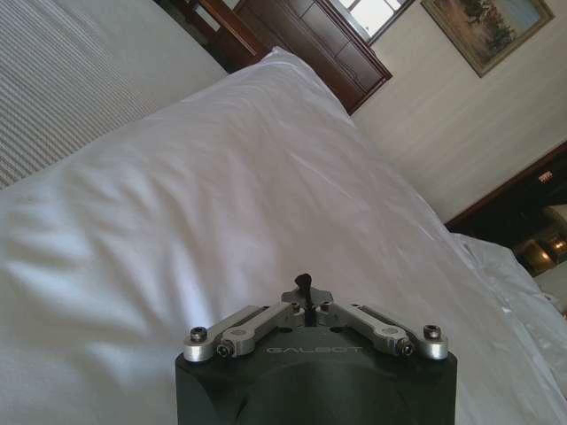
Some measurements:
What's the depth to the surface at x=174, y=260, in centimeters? It's roughly 22.1 centimeters from the lens.
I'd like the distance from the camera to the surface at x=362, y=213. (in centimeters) It's roughly 57.1 centimeters from the lens.
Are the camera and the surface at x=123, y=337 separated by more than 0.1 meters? yes
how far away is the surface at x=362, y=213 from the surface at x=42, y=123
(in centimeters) Around 47.2 centimeters, point to point.
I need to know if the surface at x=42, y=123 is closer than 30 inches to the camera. yes
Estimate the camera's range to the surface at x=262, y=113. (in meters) 0.576 meters or so.
